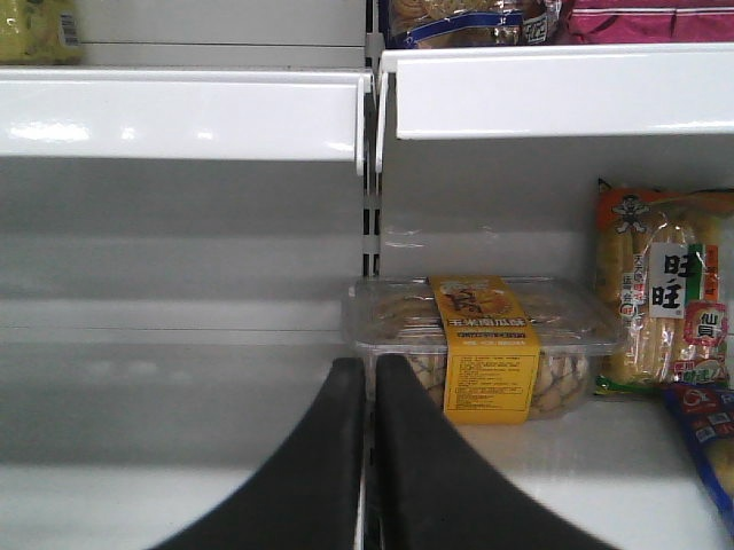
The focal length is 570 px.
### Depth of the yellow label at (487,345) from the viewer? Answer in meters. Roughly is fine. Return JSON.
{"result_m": 0.45}

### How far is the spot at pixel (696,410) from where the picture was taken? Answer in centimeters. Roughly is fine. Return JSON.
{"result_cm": 48}

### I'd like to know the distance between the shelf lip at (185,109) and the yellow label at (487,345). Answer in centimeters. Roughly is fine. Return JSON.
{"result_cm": 32}

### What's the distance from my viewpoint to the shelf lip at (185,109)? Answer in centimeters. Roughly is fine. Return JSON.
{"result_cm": 21}

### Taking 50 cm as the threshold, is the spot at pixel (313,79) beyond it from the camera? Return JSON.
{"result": false}

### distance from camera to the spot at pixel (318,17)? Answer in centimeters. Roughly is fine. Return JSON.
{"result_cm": 53}

